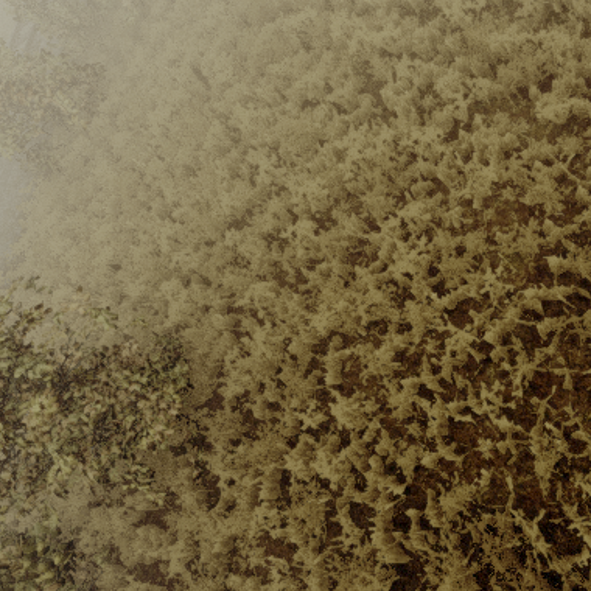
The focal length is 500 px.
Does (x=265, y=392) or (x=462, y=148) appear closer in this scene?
(x=462, y=148)

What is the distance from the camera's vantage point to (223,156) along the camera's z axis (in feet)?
30.4

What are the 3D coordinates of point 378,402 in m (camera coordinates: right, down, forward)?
(1.03, 1.28, 6.36)

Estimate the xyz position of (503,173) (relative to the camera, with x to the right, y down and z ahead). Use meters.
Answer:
(2.43, -1.44, 5.64)

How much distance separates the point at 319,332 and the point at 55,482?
361 cm

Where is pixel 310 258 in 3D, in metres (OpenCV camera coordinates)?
(0.23, -0.59, 7.57)

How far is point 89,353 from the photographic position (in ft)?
23.6

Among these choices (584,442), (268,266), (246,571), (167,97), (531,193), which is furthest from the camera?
(167,97)

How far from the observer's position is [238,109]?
29.2 feet

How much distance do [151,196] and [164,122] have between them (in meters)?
1.66

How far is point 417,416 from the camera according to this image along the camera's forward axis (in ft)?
19.8

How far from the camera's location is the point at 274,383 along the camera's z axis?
7.06 m

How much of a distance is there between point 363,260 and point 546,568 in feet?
12.8

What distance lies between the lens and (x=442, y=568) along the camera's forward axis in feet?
16.8

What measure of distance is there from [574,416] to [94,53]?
562 inches

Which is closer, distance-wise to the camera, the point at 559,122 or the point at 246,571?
the point at 559,122

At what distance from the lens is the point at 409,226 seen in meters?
6.18

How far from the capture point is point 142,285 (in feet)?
29.3

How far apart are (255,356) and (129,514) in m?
3.15

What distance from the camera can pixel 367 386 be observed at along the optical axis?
6494mm

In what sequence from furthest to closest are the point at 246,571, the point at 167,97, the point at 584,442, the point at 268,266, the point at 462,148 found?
the point at 167,97
the point at 268,266
the point at 246,571
the point at 462,148
the point at 584,442

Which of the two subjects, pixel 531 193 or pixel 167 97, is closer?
pixel 531 193

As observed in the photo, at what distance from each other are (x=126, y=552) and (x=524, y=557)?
5359 millimetres
